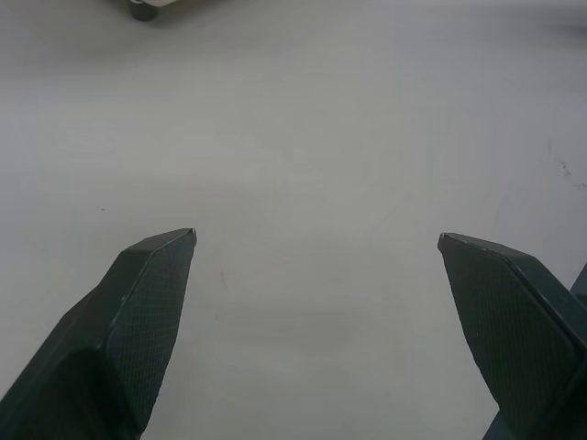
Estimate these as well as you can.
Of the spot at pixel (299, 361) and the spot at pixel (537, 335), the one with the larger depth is the spot at pixel (299, 361).
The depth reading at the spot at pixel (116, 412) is 2.4 inches.
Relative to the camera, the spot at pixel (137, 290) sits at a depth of 2.6 inches.
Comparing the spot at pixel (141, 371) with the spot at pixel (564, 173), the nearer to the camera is the spot at pixel (141, 371).
